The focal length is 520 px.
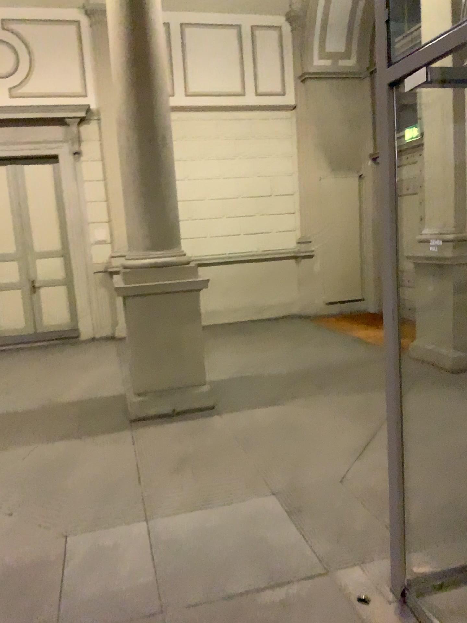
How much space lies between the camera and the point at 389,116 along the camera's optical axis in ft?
7.04

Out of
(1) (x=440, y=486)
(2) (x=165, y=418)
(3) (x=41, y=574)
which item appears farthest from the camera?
(2) (x=165, y=418)

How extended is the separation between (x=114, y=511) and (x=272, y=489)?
1052 millimetres

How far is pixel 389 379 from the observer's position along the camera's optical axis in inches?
88.6

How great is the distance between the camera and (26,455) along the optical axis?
434 centimetres

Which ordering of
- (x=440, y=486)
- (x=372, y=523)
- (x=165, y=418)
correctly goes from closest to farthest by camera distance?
1. (x=372, y=523)
2. (x=440, y=486)
3. (x=165, y=418)

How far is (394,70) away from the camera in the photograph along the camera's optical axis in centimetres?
204

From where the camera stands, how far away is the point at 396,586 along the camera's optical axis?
2.38 m

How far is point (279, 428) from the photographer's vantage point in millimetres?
4543

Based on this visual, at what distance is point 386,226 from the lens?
2174mm

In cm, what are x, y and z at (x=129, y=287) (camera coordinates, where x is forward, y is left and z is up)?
(485, 97, 16)

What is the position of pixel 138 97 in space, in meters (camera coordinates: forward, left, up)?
(4.89, 0.88, 1.96)

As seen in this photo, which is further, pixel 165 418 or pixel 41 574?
pixel 165 418

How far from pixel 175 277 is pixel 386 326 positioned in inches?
120

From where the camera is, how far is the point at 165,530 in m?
3.11

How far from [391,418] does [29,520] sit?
243cm

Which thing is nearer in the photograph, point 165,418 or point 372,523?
point 372,523

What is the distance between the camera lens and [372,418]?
4.64 m

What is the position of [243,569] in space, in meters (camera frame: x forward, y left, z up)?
(2.70, -0.06, -1.38)

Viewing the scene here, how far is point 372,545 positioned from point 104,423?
289 centimetres

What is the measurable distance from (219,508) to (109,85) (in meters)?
3.91

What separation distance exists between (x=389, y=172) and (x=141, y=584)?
2321 millimetres

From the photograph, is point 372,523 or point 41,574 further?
point 372,523
